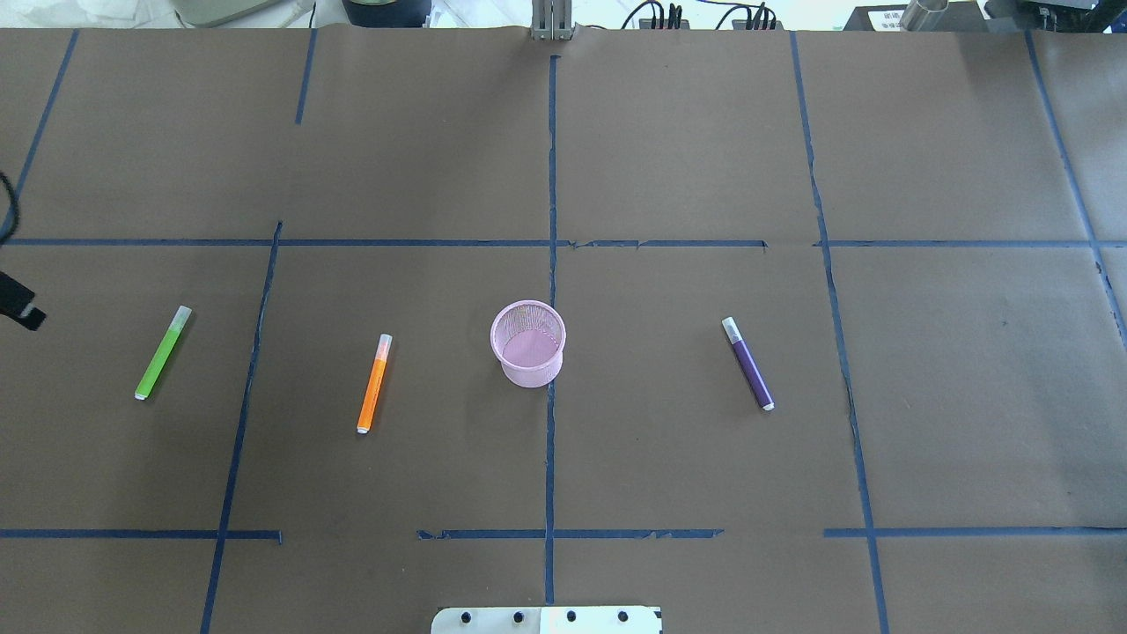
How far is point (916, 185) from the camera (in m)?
0.94
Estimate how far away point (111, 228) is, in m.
0.90
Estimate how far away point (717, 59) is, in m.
1.02
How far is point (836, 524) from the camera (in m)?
0.76
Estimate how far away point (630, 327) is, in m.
0.85
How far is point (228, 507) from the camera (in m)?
0.76
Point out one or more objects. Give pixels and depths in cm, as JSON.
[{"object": "orange highlighter pen", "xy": [370, 400], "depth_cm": 80.4}, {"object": "purple highlighter pen", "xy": [747, 363], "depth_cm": 82.7}, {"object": "aluminium frame post", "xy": [551, 19], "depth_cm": 99.6}, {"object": "small metal cup", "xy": [919, 15], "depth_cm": 107.5}]
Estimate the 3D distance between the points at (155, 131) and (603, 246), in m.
0.72
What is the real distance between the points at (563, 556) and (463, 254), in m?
0.43
